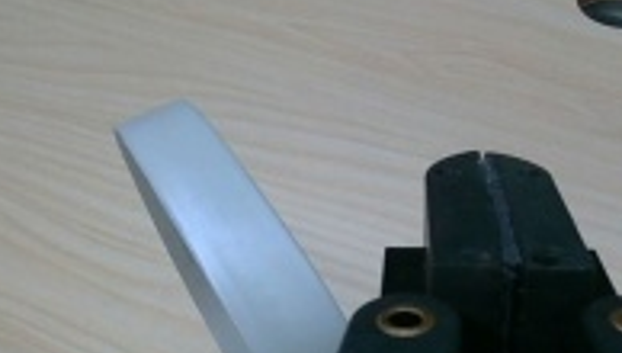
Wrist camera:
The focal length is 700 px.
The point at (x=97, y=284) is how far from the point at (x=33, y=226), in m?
~0.052 meters
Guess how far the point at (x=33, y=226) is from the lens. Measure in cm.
~34.7 centimeters
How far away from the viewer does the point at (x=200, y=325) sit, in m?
~0.294 meters
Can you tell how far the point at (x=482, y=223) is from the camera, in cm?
~8.8 centimeters
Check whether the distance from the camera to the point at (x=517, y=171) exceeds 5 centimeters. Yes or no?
Yes
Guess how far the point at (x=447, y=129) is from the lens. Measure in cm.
~33.5 centimeters
